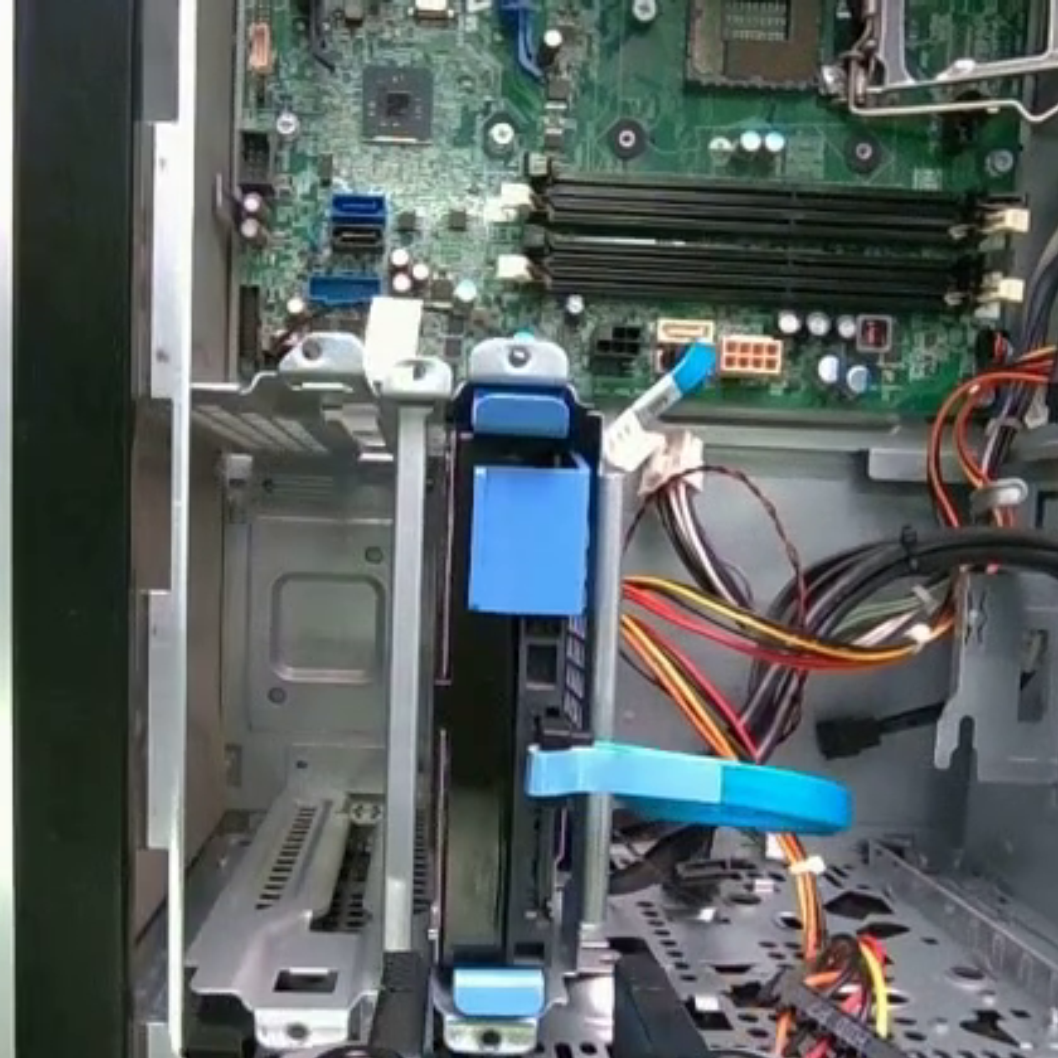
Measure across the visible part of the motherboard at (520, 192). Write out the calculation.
Physical size: about 23.3 cm
Opposite edges: (237, 180), (1007, 215)
Size in pixels = sqrt((1007 - 237)^2 + (215 - 180)^2) = 771 px
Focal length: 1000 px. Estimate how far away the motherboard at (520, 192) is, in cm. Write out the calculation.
Depth = focal length * physical size / size in pixels = 1000 * 23.3 / 771 = 30.2 cm
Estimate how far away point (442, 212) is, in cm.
30.9
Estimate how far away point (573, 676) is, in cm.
19.0
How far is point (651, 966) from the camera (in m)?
0.149
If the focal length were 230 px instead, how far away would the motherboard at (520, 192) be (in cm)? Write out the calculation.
Depth = focal length * physical size / size in pixels = 230 * 23.3 / 771 = 7.0 cm
